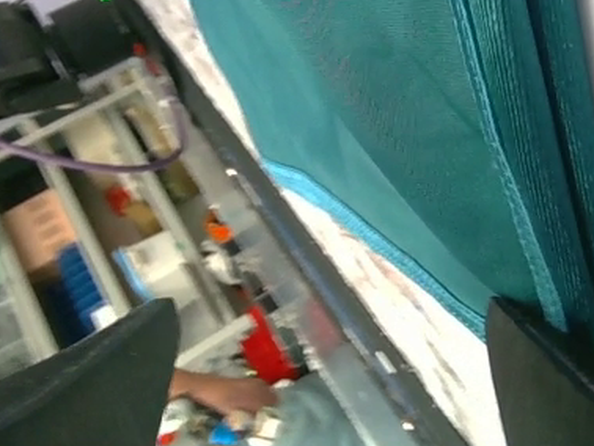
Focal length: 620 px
**Of the spot at 62,241 and the spot at 285,289, which is a longer way from the camera?**
The spot at 62,241.

**Of the spot at 118,225 and the spot at 62,54, which is a longer way from the camera?**
The spot at 118,225.

**Of the spot at 330,313 and the spot at 118,314, which is a longer way from the camera?**
The spot at 118,314.

**Is the spot at 195,258 nearer than 1 m to the camera or not?**
Nope.

**Next, the distance between the spot at 62,241 and the spot at 118,225. Measure in m.**
~0.23 m.

**Calculate the distance from the spot at 118,314 to the spot at 330,313. Measure in m.**
~2.11 m.

